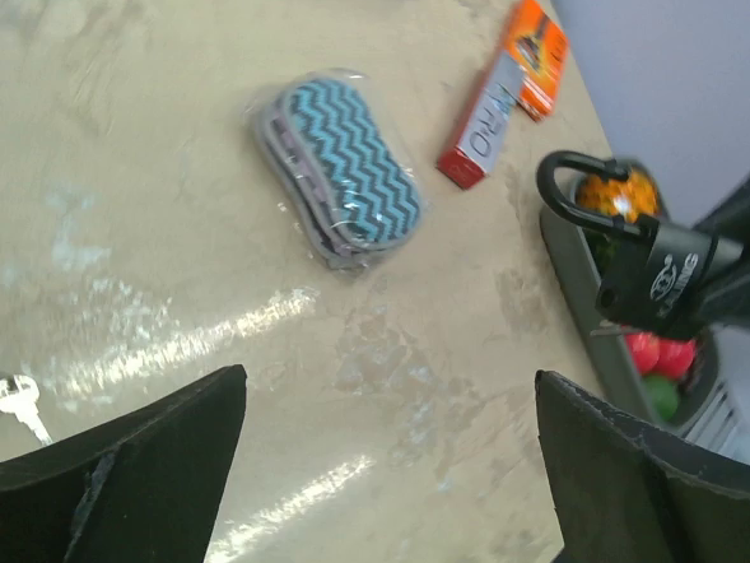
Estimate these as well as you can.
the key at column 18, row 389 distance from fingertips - 0.26 m
